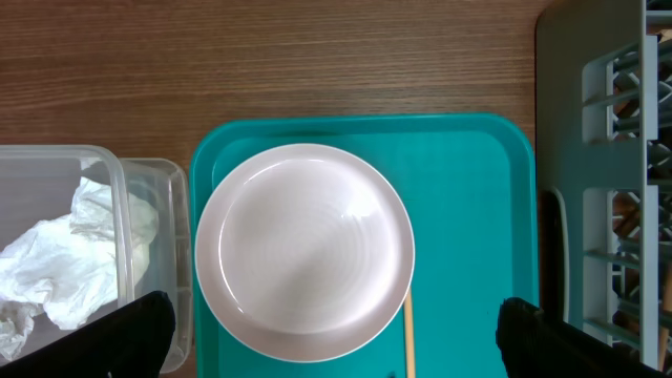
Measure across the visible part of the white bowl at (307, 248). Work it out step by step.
Physical size: about 18.7 cm
Edges: (195, 253), (414, 253)
Apparent size = 414 - 195 = 219 px
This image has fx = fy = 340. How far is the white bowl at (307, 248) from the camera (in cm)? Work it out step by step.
Depth = focal length * physical size / apparent size = 340 * 18.7 / 219 = 29.0 cm
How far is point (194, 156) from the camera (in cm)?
29.2
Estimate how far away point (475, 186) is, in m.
0.31
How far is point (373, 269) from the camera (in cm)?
30.7
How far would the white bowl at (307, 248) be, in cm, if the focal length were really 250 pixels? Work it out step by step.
Depth = focal length * physical size / apparent size = 250 * 18.7 / 219 = 21.3 cm
